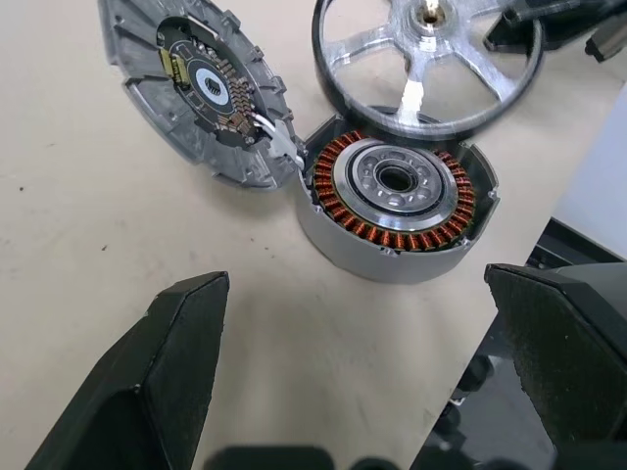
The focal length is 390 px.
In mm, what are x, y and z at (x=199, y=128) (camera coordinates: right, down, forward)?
(-35, -34, 120)

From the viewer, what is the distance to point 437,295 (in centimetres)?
16.8

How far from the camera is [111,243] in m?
0.16

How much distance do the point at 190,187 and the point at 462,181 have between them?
0.13 meters

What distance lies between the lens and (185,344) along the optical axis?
0.07m

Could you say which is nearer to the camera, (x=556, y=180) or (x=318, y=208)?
(x=318, y=208)

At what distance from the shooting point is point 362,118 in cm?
18.5

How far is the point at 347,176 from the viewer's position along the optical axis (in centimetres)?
16.9

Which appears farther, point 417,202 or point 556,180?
point 556,180

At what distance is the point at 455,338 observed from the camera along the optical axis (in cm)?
15.7

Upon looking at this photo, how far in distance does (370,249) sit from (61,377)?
0.12 m

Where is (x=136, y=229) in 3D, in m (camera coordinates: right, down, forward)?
(-0.074, -0.003, 0.163)

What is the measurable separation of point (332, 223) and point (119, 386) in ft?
0.33

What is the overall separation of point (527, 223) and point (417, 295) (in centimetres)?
8.1

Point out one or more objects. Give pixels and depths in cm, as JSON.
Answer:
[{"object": "rotor", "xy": [427, 61], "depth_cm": 19.5}, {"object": "housing", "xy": [397, 209], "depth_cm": 16.3}]

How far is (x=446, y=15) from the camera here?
18.0cm

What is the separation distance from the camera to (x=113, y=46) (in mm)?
102

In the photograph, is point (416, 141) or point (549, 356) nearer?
point (549, 356)
